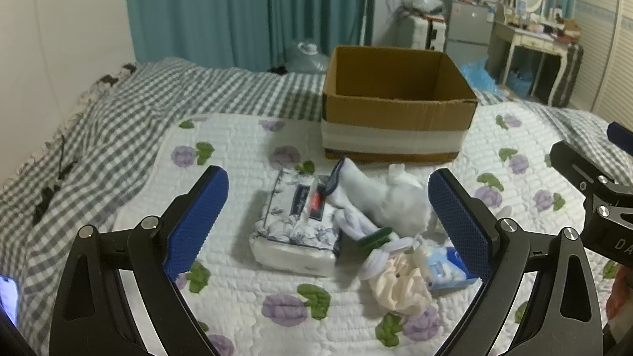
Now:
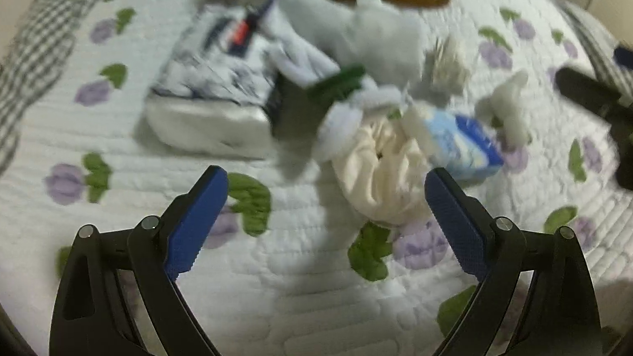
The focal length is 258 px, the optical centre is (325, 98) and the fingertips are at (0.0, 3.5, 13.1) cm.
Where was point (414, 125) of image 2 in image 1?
[419, 259]
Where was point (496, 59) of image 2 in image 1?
[489, 199]
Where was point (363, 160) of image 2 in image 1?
[388, 279]
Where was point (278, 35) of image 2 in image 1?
[340, 205]
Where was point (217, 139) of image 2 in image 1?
[302, 266]
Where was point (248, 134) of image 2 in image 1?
[322, 265]
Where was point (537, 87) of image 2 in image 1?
[522, 214]
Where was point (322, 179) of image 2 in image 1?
[362, 289]
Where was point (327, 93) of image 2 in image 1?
[369, 244]
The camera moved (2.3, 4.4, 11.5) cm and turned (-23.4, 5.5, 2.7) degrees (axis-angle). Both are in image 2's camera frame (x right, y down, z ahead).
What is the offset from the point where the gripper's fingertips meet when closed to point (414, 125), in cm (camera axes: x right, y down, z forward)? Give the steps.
Same point in image 1: (419, 259)
Lens distortion: too large to triangulate
Estimated depth ≈ 15.2 cm
Right of the camera ≈ 5.5 cm
Down from the camera ≈ 1.7 cm
From the fingertips = (right, down, depth) − fingertips = (5.5, 1.7, 15.2) − (0.0, 3.5, 13.1) = (5.5, -1.8, 2.1) cm
Between the fingers? no
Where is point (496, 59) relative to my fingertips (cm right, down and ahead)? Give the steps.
Same point in image 1: (489, 199)
Lens distortion: too large to triangulate
Estimated depth ≈ 22.7 cm
Right of the camera ≈ 18.2 cm
Down from the camera ≈ -4.1 cm
From the fingertips = (right, down, depth) − fingertips = (18.2, -4.1, 22.7) − (0.0, 3.5, 13.1) = (18.2, -7.6, 9.6) cm
Between the fingers? no
